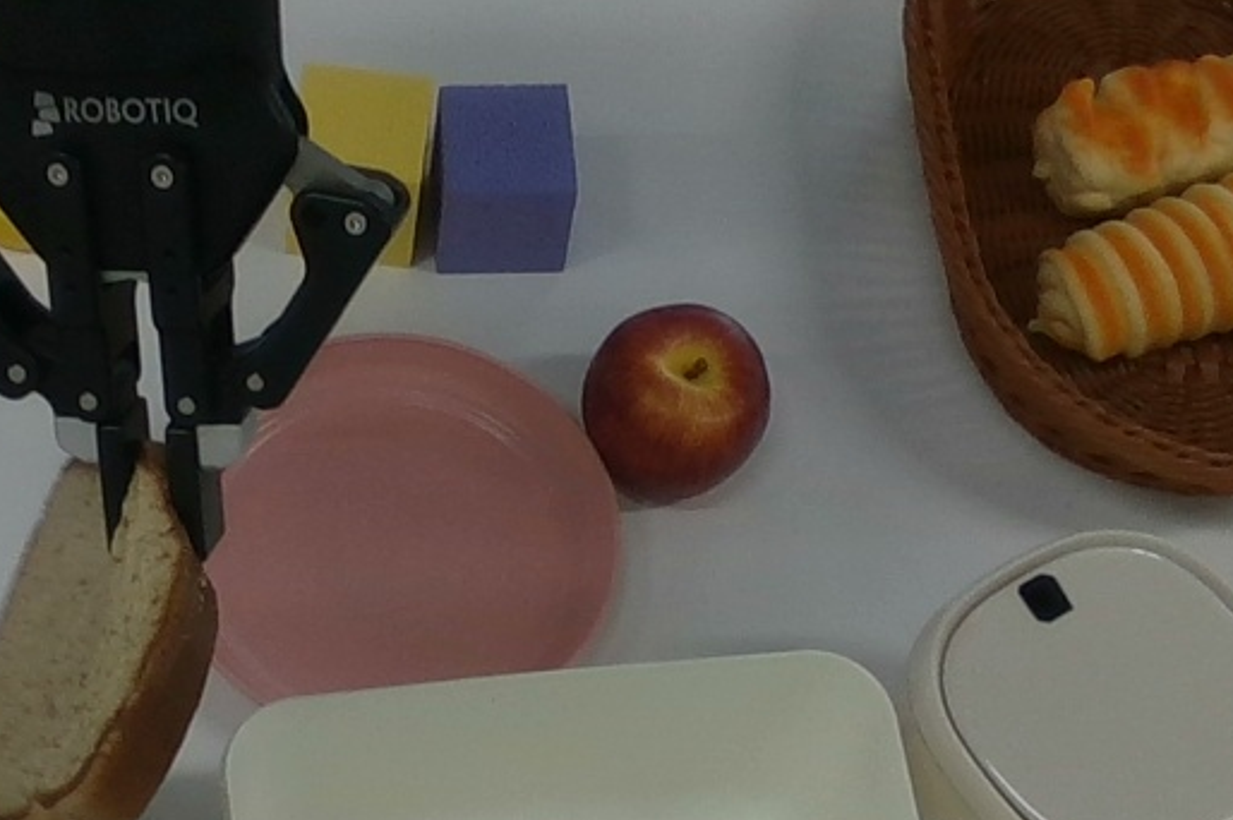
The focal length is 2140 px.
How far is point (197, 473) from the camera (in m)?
0.53
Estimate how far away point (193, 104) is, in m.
0.49
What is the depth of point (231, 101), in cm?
48.4
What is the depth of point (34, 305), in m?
0.54
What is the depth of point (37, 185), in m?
0.49
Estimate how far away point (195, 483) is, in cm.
53.3
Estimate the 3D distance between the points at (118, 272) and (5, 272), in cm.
4.0
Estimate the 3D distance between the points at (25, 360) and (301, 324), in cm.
7.1
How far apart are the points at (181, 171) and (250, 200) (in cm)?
1.8
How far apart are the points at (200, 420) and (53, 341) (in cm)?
4.6
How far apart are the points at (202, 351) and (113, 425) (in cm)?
3.3
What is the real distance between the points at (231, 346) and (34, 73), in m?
0.09
